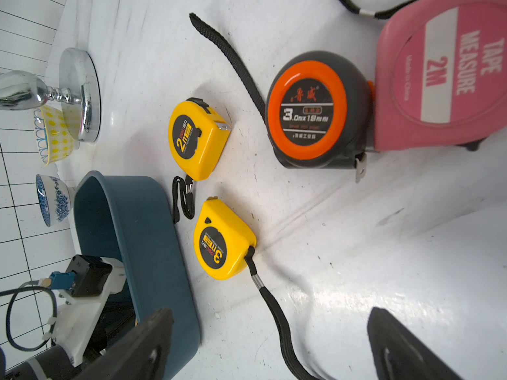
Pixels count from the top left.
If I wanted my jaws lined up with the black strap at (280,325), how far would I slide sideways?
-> Right: 0.6 cm
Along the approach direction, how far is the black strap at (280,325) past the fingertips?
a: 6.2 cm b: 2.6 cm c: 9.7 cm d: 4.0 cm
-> d: 4.0 cm
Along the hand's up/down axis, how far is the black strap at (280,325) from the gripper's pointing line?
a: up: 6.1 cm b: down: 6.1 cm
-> b: down: 6.1 cm
